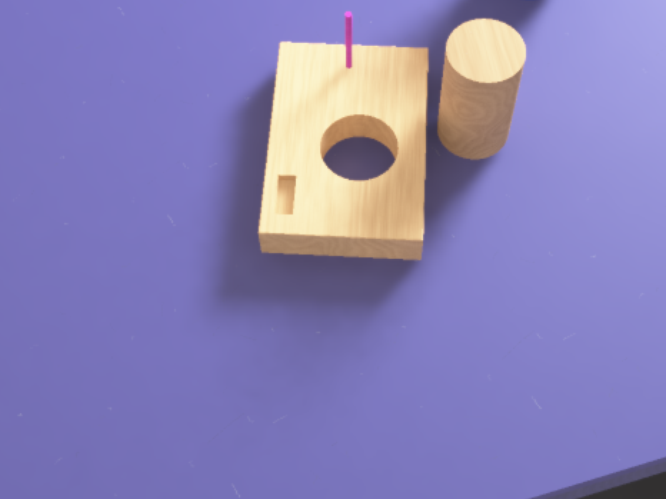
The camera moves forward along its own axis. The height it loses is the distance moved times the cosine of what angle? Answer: 27 degrees
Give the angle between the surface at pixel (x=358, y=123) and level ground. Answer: 90 degrees
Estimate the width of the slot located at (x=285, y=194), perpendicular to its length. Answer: 1.1 cm
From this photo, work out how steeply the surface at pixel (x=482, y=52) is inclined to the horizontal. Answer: 0 degrees
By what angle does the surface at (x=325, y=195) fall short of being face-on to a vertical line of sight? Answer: 0 degrees
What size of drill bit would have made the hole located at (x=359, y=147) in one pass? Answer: 4.7 cm
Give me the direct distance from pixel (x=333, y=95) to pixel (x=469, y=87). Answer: 9.6 cm
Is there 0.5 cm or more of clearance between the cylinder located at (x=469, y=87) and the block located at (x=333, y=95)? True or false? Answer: true
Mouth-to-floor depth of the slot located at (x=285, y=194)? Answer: 0.6 cm
